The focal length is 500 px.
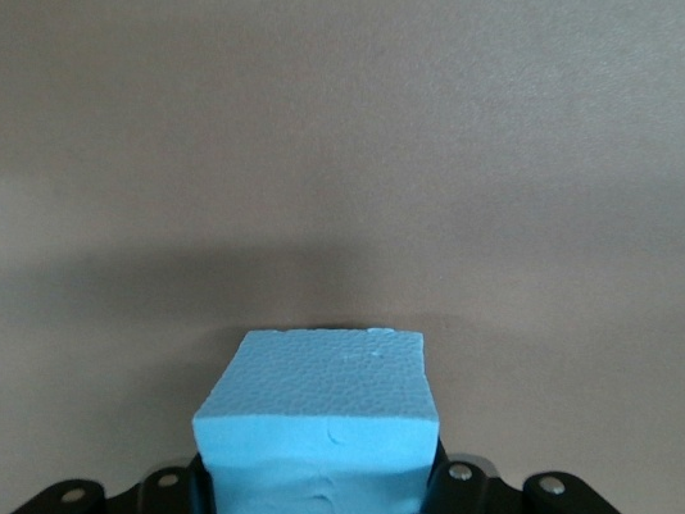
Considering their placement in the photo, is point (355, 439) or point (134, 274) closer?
point (355, 439)

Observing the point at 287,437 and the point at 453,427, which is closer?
the point at 287,437

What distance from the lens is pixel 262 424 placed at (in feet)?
0.381

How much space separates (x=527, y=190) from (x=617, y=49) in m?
0.062

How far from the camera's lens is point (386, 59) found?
0.186 m

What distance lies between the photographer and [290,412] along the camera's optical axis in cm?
11.7

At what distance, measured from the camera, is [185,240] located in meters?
0.202

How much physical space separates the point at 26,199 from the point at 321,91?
0.418ft

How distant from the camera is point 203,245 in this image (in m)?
0.202

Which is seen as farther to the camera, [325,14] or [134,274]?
[134,274]

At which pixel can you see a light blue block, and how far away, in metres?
(321, 431), 0.115 metres

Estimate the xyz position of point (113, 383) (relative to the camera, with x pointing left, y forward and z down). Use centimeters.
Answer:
(9.7, 21.5, 5.4)

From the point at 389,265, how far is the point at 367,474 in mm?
95

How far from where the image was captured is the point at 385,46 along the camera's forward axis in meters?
0.186

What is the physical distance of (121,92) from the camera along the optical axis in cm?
19.5

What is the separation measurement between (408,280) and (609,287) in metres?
0.081

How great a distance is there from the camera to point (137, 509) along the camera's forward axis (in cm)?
10.7

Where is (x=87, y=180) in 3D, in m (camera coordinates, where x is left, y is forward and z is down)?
(0.102, 0.201, -0.031)
